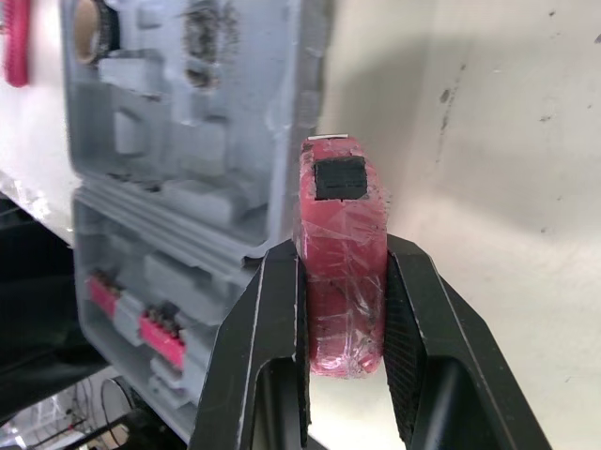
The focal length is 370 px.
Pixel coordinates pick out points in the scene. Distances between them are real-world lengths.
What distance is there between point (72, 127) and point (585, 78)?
26.9cm

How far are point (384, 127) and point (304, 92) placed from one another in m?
0.031

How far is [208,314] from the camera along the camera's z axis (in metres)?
0.187

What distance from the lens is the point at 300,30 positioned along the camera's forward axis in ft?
0.401

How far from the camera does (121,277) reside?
251mm

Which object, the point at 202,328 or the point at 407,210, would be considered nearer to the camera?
the point at 407,210

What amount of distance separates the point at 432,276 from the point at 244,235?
0.095 meters

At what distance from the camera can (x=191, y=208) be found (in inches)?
6.93

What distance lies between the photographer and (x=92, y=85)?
233 millimetres

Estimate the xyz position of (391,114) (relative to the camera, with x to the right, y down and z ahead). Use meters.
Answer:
(0.030, -0.036, 0.123)

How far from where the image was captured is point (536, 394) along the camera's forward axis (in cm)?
10.8

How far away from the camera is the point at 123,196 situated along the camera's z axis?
0.222 meters

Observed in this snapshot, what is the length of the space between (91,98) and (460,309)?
0.256m

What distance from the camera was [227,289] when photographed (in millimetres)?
177

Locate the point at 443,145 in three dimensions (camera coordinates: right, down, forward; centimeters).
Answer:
(4.4, -2.4, 11.5)

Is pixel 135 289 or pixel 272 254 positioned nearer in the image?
pixel 272 254

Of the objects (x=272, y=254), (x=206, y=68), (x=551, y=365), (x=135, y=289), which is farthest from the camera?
(x=135, y=289)

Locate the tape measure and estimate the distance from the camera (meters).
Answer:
(341,235), 0.074 meters
